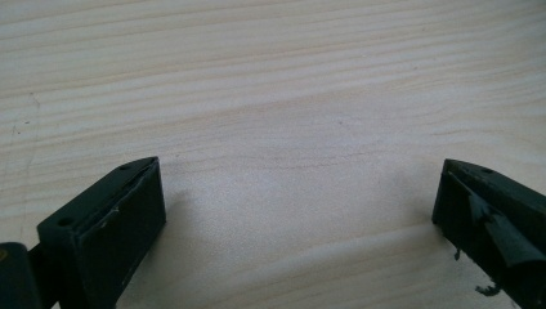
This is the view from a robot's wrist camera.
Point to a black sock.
not found
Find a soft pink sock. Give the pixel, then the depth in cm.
no soft pink sock visible
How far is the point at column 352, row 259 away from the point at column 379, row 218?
2.2 centimeters
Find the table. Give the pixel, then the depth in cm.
column 271, row 97, 14.6 centimeters
